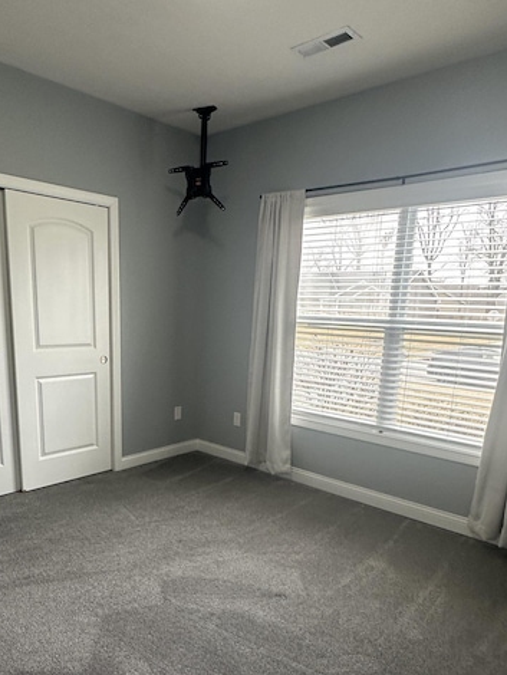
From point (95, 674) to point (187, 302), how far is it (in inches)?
122

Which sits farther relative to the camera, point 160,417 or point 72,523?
point 160,417

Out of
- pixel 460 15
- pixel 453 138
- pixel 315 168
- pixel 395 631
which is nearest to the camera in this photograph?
pixel 395 631

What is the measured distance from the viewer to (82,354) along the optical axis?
359cm

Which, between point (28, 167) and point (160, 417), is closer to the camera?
point (28, 167)

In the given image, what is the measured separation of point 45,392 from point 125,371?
27.1 inches

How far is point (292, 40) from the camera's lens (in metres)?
2.86

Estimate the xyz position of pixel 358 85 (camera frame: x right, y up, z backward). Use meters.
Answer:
(0.63, 1.51, -3.40)

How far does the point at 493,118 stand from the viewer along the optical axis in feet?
9.71

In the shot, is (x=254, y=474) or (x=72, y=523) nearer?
(x=72, y=523)

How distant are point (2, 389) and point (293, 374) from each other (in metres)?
2.06

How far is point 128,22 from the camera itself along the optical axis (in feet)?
8.72

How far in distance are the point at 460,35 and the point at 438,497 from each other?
8.24 feet

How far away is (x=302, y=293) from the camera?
3.78m

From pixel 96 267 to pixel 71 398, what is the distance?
0.98 meters

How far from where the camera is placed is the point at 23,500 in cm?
312

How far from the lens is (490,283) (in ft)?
9.75

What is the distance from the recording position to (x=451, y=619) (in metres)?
2.10

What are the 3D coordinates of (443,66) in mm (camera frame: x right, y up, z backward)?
(1049, 1471, -3143)

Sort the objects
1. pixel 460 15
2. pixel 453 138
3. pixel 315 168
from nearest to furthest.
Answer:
pixel 460 15 → pixel 453 138 → pixel 315 168

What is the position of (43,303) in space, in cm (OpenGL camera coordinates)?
(-144, 20, -335)

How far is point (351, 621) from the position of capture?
2046 mm

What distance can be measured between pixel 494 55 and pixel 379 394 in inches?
76.6
